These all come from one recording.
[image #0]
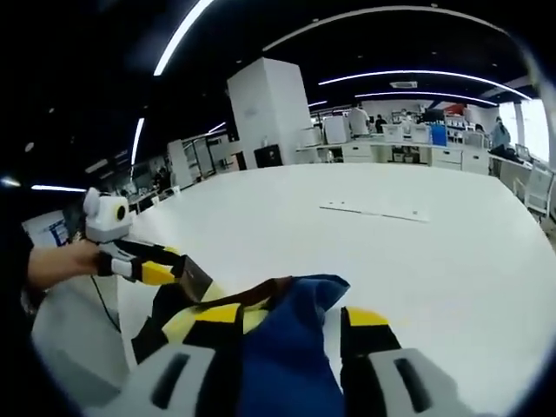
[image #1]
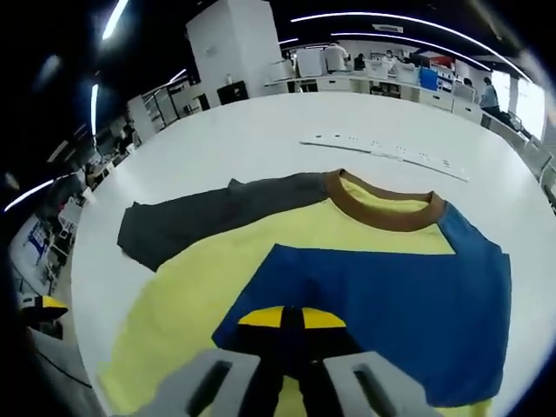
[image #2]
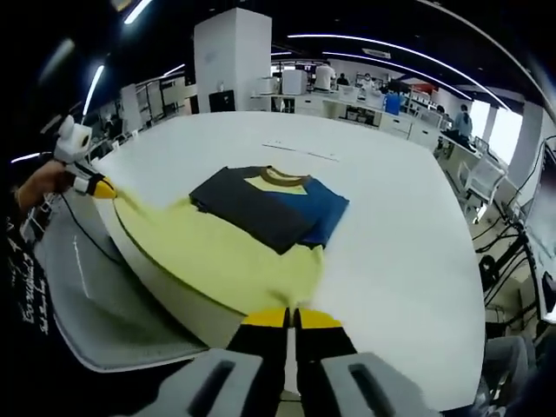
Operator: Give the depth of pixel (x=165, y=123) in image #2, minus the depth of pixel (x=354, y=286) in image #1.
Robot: 1.16 m
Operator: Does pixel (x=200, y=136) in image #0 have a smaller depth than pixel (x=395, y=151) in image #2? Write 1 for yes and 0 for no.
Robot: 0
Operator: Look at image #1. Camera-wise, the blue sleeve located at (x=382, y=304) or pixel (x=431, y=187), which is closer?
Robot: the blue sleeve located at (x=382, y=304)
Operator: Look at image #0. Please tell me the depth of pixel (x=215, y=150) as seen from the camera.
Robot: 6.08 m
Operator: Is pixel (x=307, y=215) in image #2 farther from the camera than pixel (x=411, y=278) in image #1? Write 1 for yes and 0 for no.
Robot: 1
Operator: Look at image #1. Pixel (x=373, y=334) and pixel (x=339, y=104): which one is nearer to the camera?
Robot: pixel (x=373, y=334)
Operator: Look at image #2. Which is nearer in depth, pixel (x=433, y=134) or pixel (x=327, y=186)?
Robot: pixel (x=327, y=186)
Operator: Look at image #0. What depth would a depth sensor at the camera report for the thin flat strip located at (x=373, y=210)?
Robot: 0.42 m
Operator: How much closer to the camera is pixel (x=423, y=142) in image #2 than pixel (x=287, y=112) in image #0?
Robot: 0.93 m
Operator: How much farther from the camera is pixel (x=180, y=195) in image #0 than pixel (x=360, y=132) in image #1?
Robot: 1.05 m
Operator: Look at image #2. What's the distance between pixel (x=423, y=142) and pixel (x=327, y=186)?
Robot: 2.22 m
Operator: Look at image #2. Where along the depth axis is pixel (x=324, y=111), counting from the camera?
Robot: 2.09 m
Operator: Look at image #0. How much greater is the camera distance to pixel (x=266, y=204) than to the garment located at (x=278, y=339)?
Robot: 0.47 m
